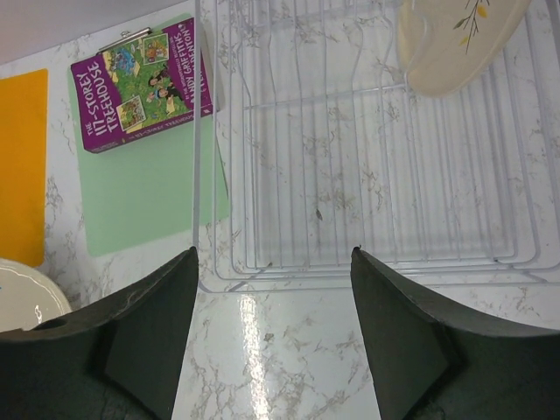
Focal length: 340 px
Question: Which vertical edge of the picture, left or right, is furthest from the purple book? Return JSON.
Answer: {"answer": "right"}

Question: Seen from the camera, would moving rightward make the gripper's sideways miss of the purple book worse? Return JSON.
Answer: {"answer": "yes"}

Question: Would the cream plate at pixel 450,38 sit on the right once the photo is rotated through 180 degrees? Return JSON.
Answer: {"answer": "no"}

